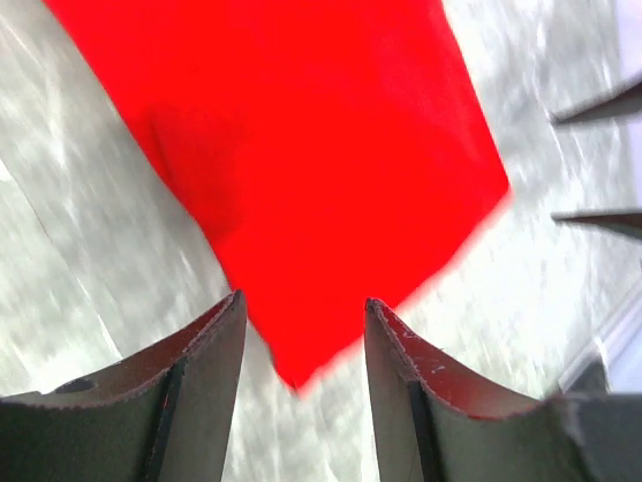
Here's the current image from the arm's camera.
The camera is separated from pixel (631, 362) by 61 cm.
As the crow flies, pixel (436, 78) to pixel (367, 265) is 13 cm.
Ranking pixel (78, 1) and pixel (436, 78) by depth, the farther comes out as pixel (436, 78).
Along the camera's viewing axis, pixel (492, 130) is 40 cm out.
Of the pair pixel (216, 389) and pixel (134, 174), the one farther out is pixel (134, 174).
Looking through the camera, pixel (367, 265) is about 29 cm away.
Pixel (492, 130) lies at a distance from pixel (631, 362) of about 44 cm.
